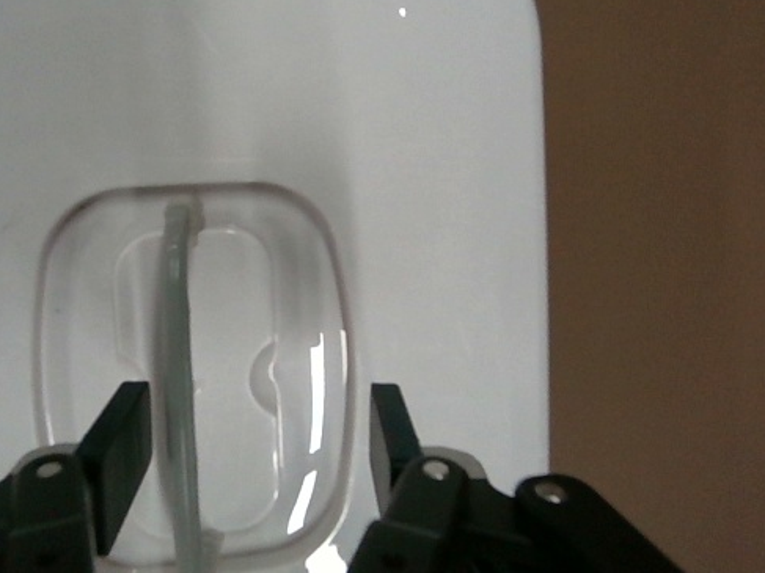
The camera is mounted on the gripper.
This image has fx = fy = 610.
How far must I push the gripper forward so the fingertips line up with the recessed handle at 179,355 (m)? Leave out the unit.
0.022

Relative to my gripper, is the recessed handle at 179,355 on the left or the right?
left

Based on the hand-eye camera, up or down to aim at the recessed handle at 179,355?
up

